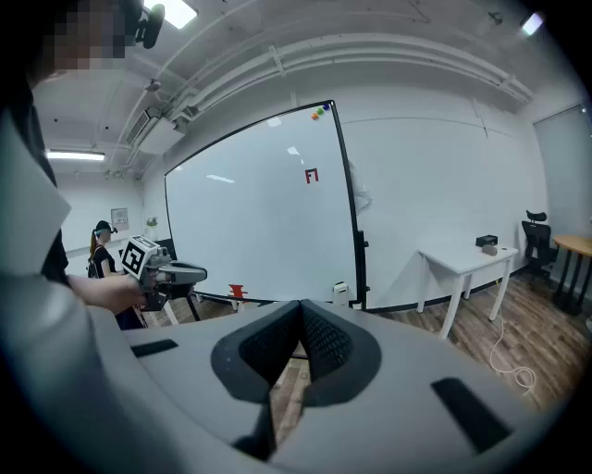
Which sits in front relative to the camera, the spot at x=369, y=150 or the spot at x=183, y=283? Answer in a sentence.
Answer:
The nearer one is the spot at x=183, y=283.
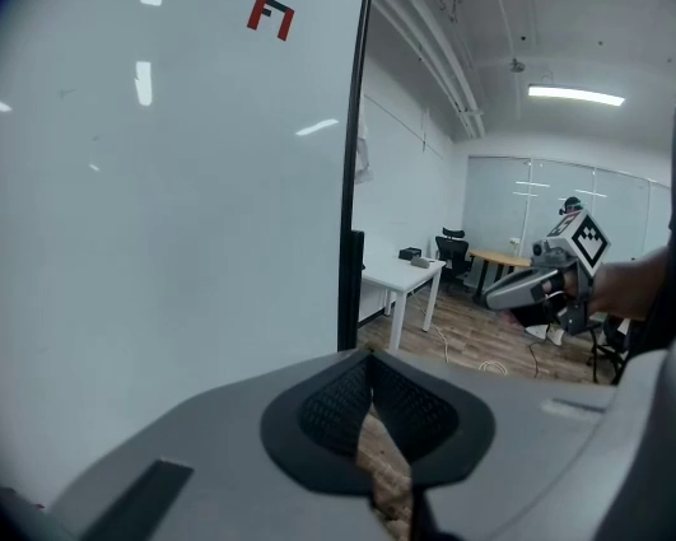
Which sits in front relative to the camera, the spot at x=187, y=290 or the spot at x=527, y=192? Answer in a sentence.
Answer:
The nearer one is the spot at x=187, y=290.
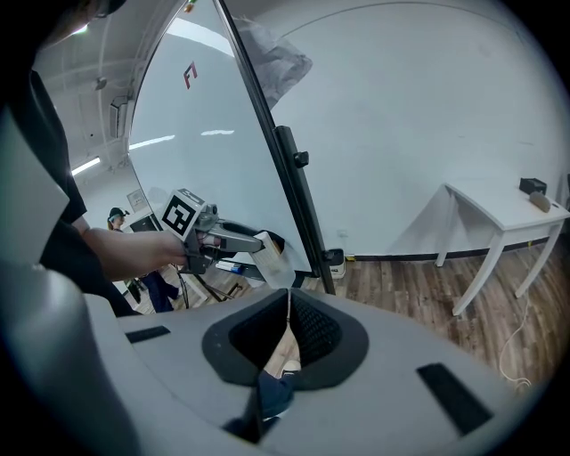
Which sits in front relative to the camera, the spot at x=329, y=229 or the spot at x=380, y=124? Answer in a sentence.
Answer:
The nearer one is the spot at x=380, y=124.
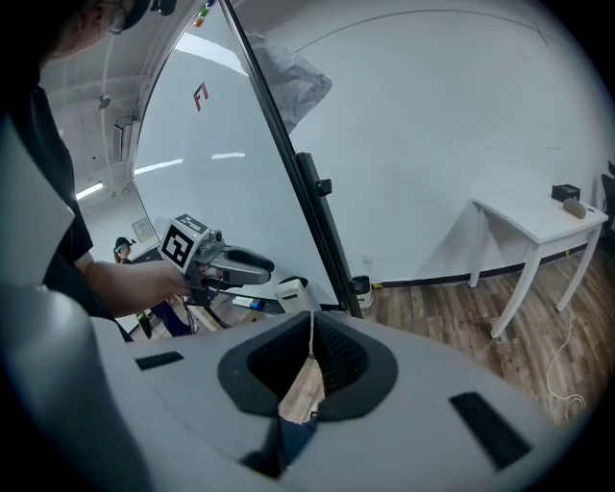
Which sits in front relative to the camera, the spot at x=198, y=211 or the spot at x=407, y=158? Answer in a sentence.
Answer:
The nearer one is the spot at x=198, y=211.
